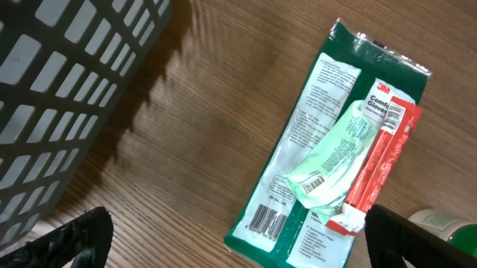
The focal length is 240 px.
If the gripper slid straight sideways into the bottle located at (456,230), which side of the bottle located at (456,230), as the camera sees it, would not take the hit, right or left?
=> right
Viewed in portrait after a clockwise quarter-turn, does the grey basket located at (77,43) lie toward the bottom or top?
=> top
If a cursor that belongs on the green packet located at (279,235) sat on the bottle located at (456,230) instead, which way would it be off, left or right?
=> right
